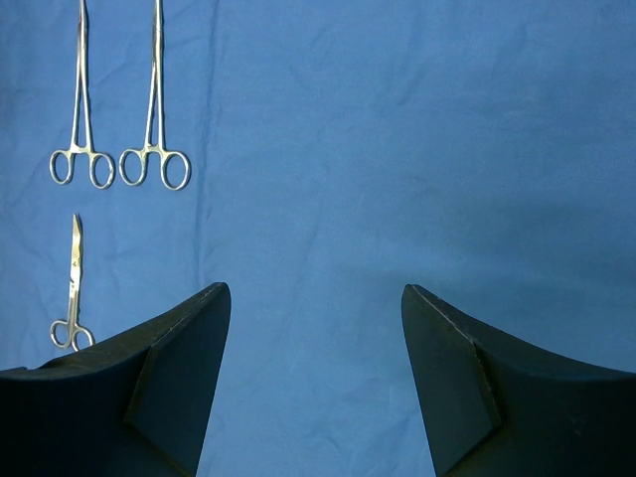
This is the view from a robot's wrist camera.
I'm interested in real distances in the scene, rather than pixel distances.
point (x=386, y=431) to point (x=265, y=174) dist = 20 cm
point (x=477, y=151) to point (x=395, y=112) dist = 6 cm
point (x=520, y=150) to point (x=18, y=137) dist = 43 cm
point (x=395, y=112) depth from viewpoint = 25 cm
